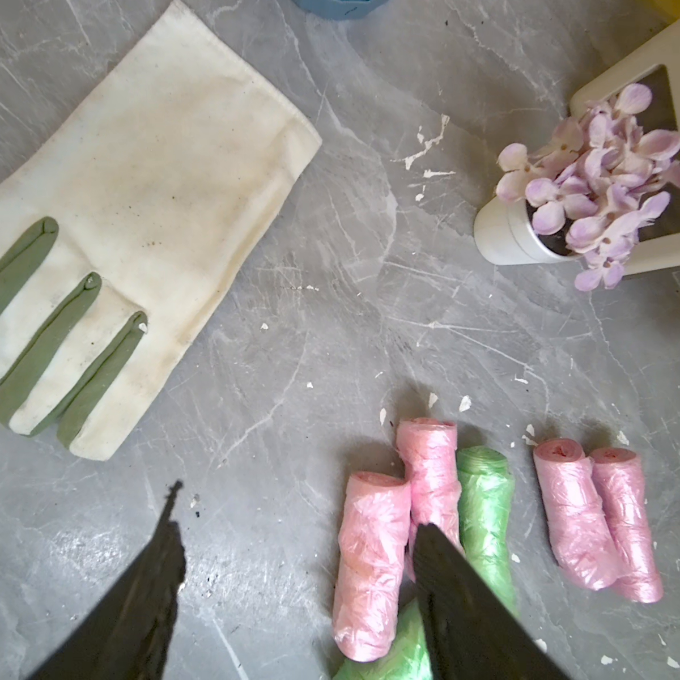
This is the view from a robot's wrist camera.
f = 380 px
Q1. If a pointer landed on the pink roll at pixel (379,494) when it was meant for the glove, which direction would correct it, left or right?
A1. left

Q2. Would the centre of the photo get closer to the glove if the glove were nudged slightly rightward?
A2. yes

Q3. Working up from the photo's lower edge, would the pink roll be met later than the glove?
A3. no

